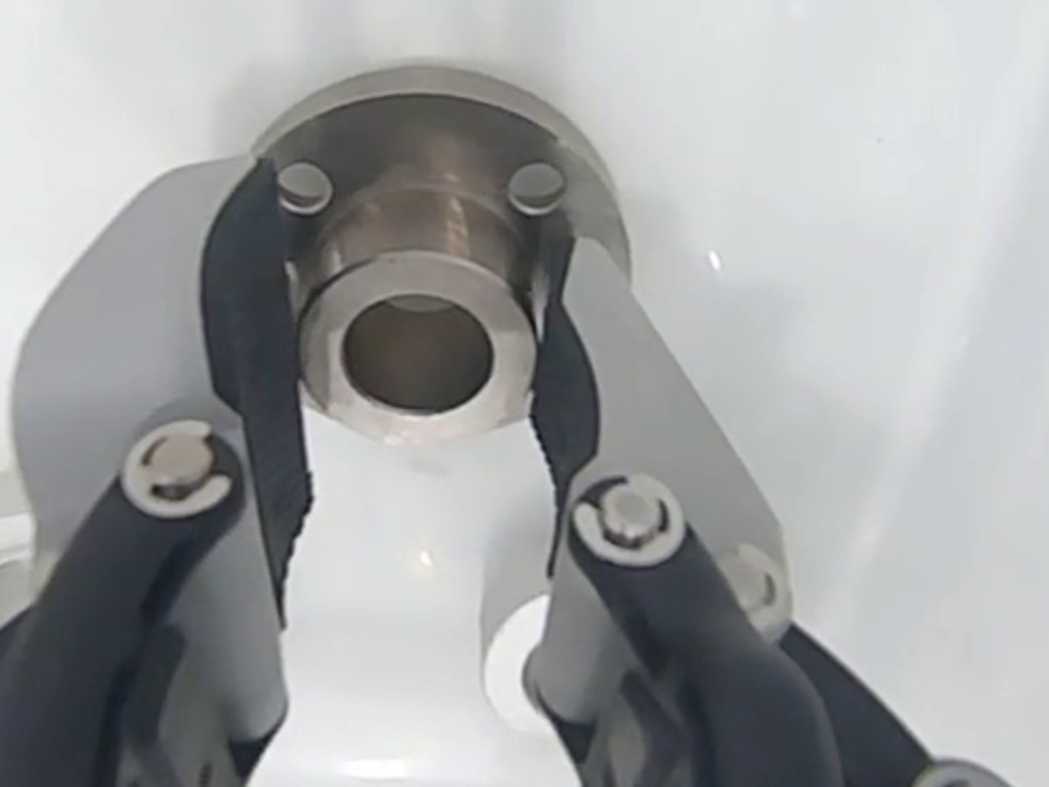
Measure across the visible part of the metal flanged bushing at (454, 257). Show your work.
True size ≈ 4.8 cm
Opposite edges: (419, 65), (487, 430)
Apparent size = √((487 - 419)² + (430 - 65)²) = 371 px
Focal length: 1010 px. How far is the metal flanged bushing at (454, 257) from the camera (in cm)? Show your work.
Distance = focal length · true size / apparent size = 1010 · 4.8 / 371 = 13.1 cm
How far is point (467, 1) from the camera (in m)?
0.13
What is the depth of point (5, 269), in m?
0.15
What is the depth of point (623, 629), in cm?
8.2
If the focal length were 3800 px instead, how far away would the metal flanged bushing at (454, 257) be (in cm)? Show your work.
Distance = focal length · true size / apparent size = 3800 · 4.8 / 371 = 49.2 cm
